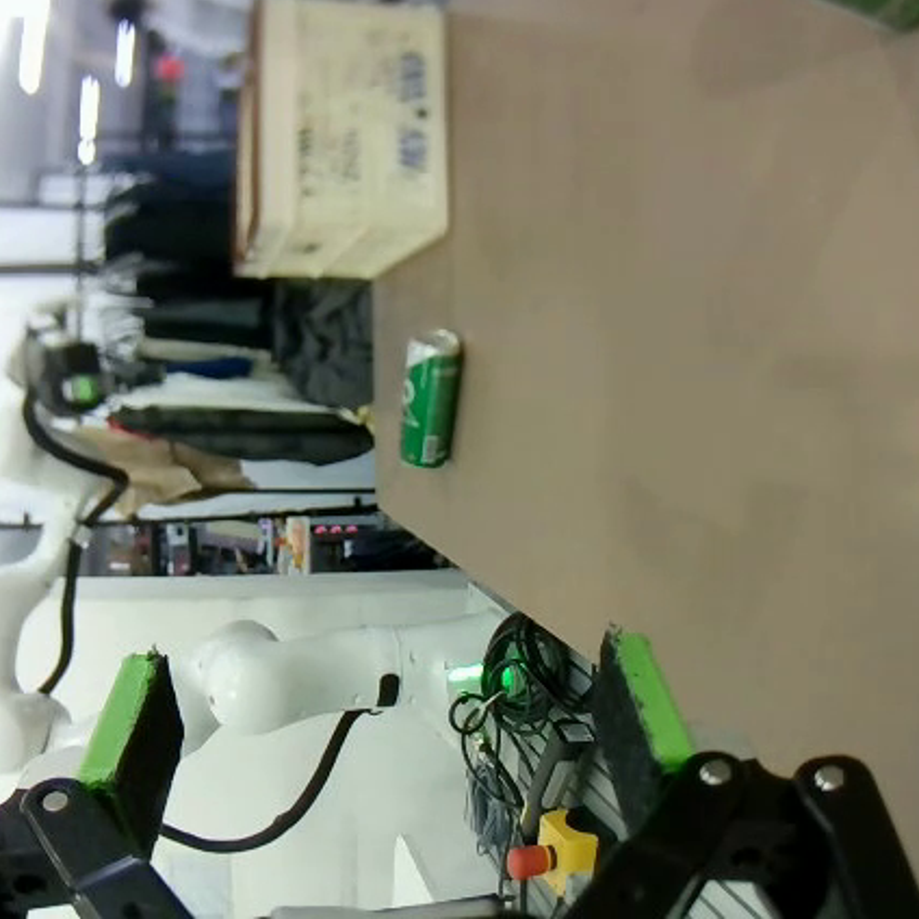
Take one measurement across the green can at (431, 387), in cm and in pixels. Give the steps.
Actual span: about 14.4 cm
Edges: (423, 467), (437, 329)
Apparent span = sqrt((437 - 423)^2 + (467 - 329)^2) = 139 px
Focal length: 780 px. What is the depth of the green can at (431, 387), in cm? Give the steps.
Distance = focal length * actual span / apparent span = 780 * 14.4 / 139 = 80.8 cm
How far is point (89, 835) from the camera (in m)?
0.094
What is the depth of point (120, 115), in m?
3.483
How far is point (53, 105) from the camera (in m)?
3.458
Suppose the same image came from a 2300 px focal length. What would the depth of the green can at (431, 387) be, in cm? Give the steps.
Distance = focal length * actual span / apparent span = 2300 * 14.4 / 139 = 238.3 cm
